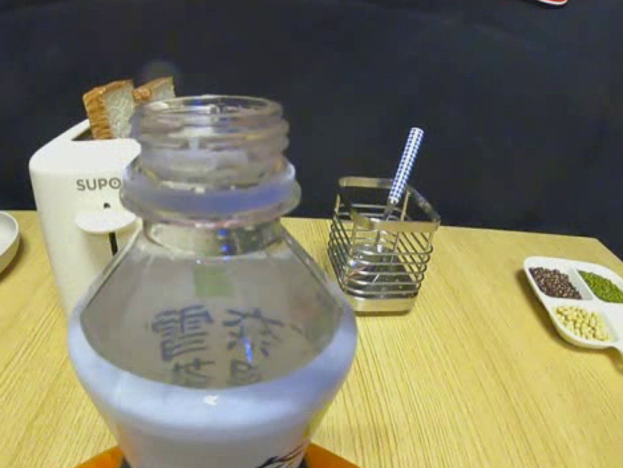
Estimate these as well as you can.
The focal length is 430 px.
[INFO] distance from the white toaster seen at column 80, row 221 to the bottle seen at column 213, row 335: 0.191 m.
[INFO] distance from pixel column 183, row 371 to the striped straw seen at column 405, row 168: 0.353 m.
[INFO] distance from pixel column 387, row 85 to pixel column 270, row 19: 0.155 m.
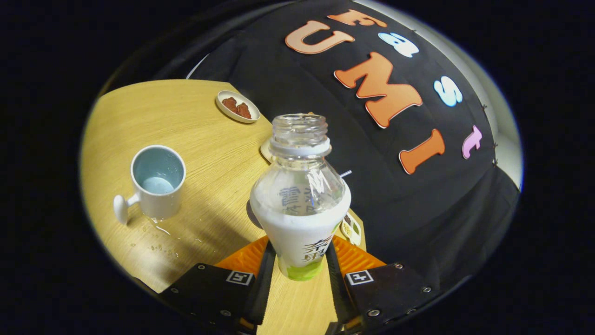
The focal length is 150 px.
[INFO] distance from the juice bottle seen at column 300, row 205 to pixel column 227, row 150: 0.387 m.
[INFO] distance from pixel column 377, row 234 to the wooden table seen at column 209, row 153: 1.029 m.
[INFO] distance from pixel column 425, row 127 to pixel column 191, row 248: 0.906 m.
